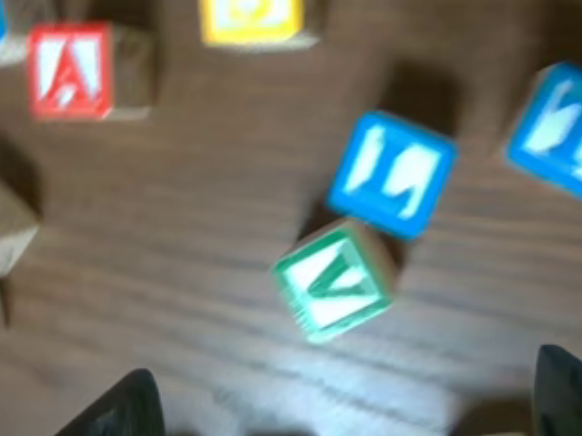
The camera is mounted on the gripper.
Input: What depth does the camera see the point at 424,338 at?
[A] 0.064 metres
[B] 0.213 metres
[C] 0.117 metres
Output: B
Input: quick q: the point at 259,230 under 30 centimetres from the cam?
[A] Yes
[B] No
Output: A
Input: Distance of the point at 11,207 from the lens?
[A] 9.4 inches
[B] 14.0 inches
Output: A
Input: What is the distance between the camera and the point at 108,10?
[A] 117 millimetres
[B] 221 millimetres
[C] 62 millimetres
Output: B
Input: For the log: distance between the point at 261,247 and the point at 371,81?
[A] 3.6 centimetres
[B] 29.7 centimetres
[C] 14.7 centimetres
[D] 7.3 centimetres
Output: D
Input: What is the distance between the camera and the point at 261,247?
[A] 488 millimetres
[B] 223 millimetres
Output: B
